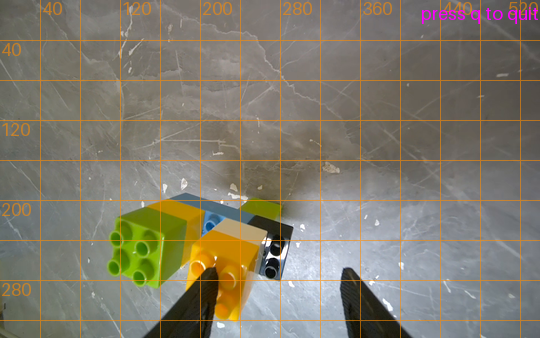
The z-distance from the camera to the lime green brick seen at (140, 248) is 4.1 inches.
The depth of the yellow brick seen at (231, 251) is 3.9 inches.
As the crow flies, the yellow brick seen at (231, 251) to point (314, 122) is 5.0 inches.
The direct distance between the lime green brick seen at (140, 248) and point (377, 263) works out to 7.0 inches.
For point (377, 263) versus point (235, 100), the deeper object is point (235, 100).
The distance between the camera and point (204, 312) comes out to 3.1 inches.
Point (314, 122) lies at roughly 6.9 inches from the camera.
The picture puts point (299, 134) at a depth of 7.1 inches.
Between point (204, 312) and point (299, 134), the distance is 5.7 inches.
